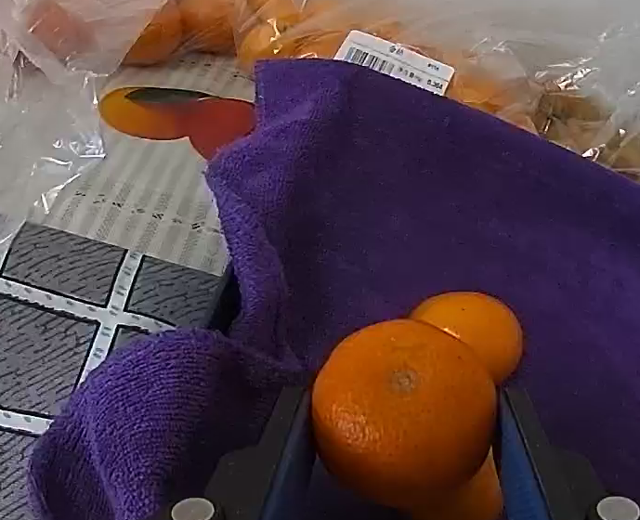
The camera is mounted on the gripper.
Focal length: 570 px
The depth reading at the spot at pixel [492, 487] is 12.4 cm.
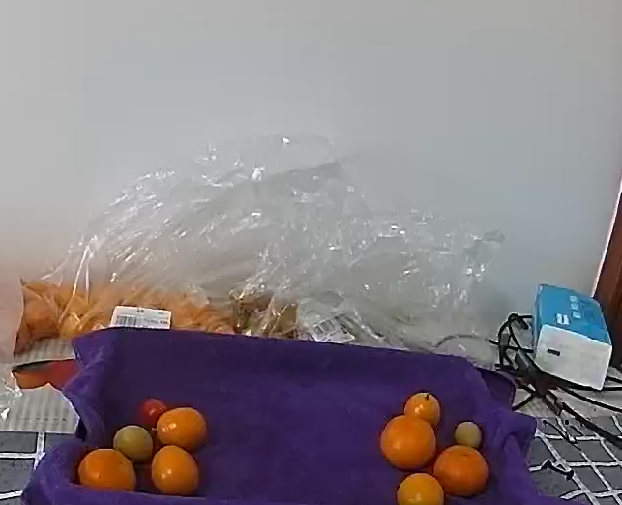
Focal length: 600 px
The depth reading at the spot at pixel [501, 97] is 66.8 cm.
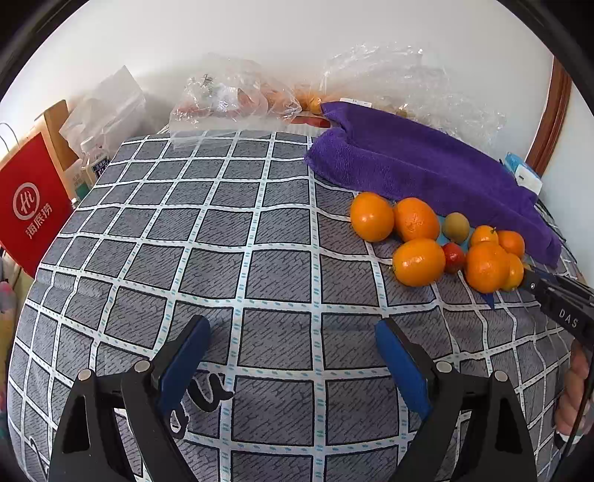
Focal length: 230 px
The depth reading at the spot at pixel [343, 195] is 19.1 cm.
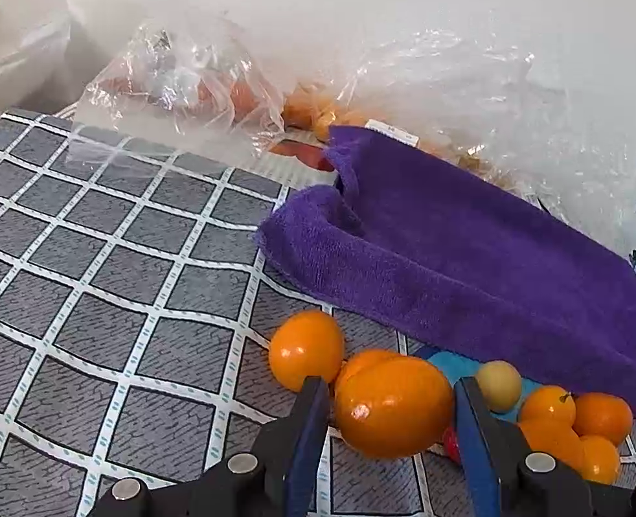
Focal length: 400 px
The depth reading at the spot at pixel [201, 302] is 18.4 cm.
